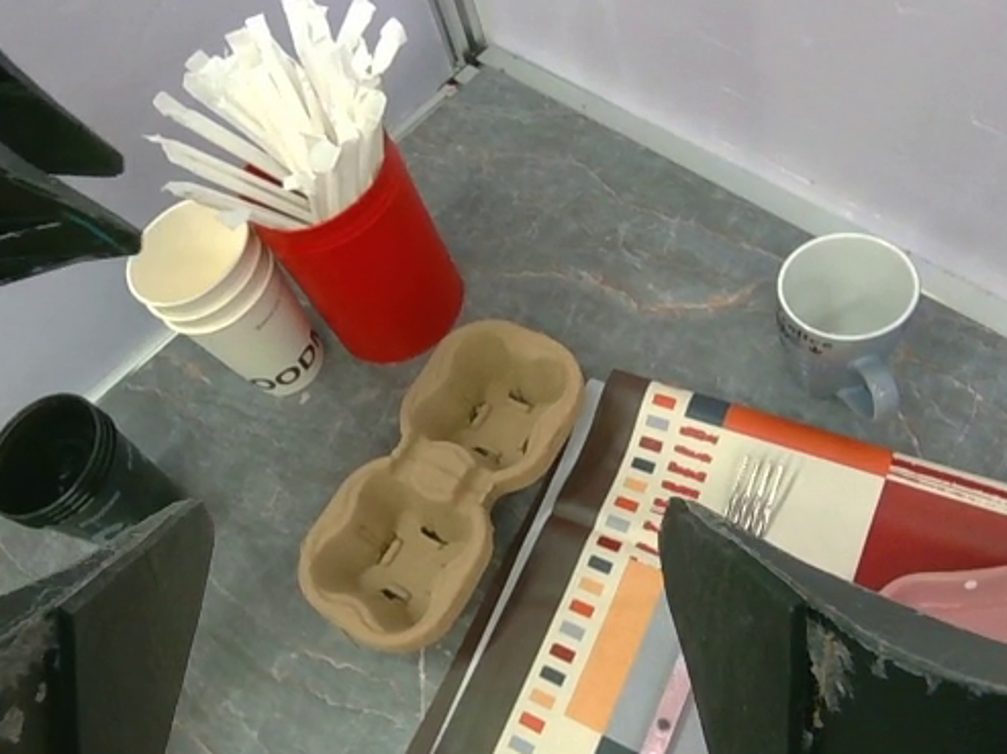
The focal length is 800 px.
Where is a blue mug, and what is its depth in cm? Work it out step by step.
Position in the image: (846, 287)
Edges: (827, 398), (859, 235)
Apparent span = √((859 − 827)² + (398 − 235)²) = 166 px
True span ≈ 9.4 cm
Distance from the camera = focal length × true span / apparent span = 800 × 9.4 / 166 = 45.3 cm
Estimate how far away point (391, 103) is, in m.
0.78
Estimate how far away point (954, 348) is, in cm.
47.8
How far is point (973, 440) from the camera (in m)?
0.45
